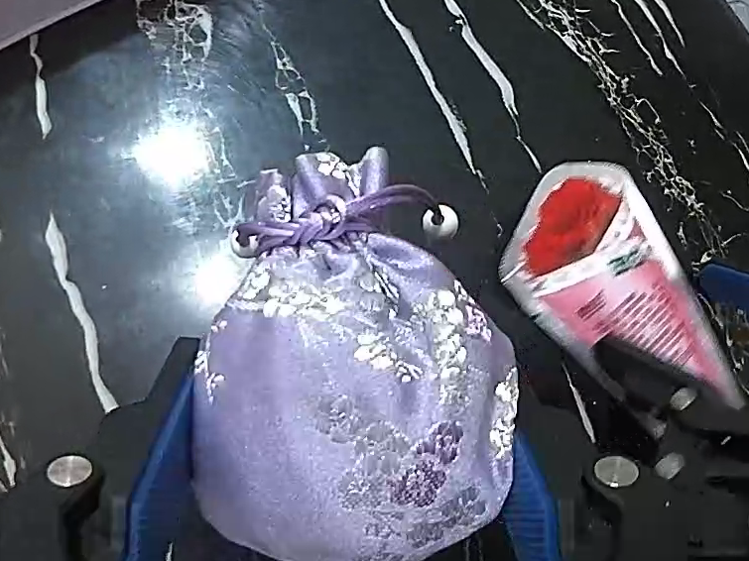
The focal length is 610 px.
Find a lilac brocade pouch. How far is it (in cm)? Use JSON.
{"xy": [353, 395], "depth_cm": 8.8}
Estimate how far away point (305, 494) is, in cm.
8.6
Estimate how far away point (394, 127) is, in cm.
23.2
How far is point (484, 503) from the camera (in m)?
0.087
